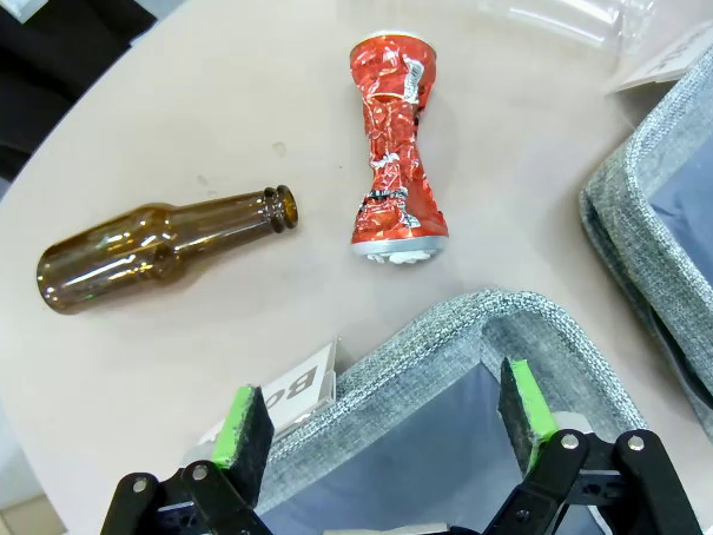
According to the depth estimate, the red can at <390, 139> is 21 centimeters from the camera.
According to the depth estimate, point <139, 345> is 28 centimeters from the camera.
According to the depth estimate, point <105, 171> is 30 centimeters from the camera.
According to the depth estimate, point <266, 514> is 24 centimeters from the camera.
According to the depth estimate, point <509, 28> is 25 centimeters from the camera.
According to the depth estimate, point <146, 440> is 27 centimeters from the camera.
